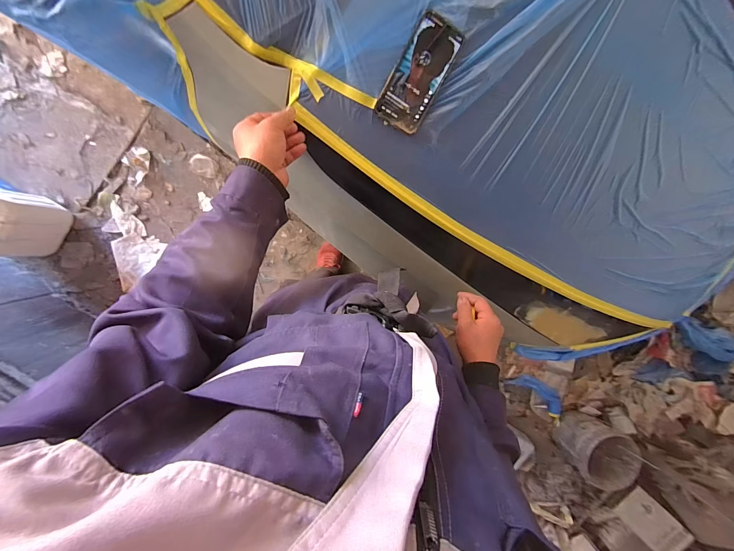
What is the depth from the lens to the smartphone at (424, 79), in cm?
49.7
